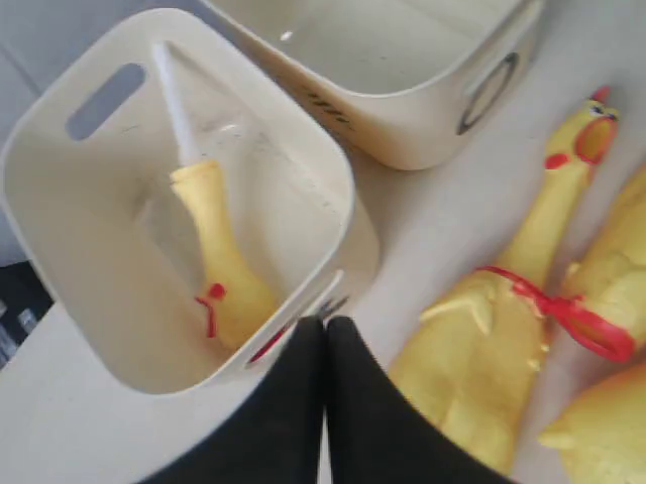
If you stretched a string from pixel column 621, row 438 straight to pixel column 66, row 257, how long would it be?

Roughly 0.339 m

How much more remote from the camera is pixel column 194, row 312 than pixel column 521, row 301?

Roughly 0.102 m

Compared with pixel column 621, row 438, is pixel column 431, row 111 closer to the camera?

No

What is the true 3D distance from pixel column 401, row 157 to pixel column 521, row 301?

Roughly 0.142 m

How far away does pixel column 66, row 257 sit from the point where this was shot?

Roughly 0.329 m

I'd like the distance from the camera to pixel column 292, row 453.

Roughly 0.065 m

